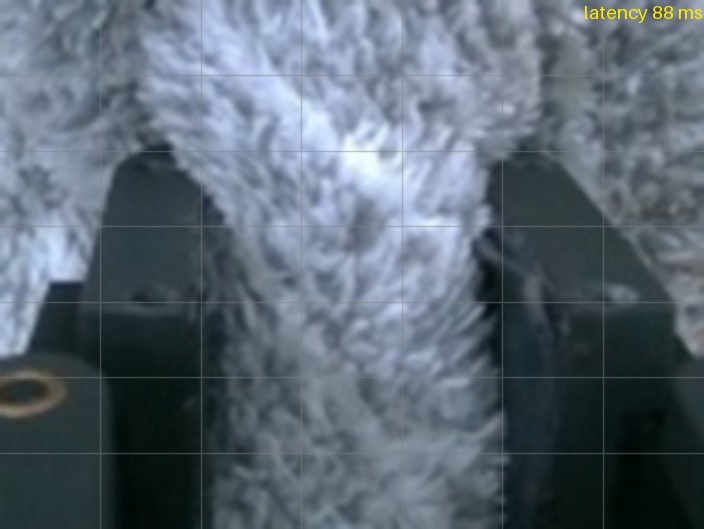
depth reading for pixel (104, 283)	7.6 cm.
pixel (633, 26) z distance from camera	9.6 cm.
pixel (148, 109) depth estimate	9.1 cm.
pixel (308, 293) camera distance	8.7 cm.
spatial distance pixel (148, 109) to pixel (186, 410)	2.9 cm.
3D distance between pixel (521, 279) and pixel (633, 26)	2.9 cm.
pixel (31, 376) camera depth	7.1 cm.
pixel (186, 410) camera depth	7.7 cm.
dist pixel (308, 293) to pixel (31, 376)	2.5 cm.
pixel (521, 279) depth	8.3 cm.
